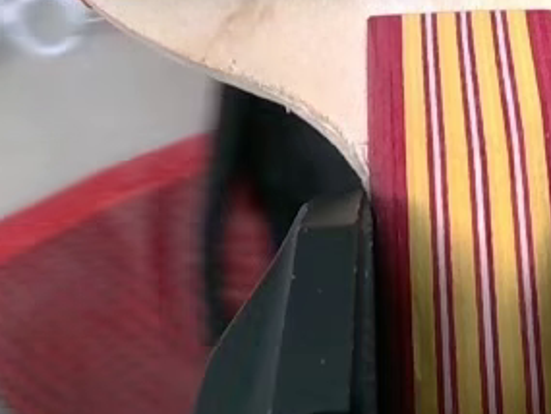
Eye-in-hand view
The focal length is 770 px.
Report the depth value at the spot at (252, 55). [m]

0.098 m.

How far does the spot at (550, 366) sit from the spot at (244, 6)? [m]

Somewhere around 0.057 m.

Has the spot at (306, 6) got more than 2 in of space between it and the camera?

Yes.

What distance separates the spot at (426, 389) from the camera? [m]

0.081 m or so.

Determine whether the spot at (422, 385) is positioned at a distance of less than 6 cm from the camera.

No.

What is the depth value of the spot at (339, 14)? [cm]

That's 9.7 cm.

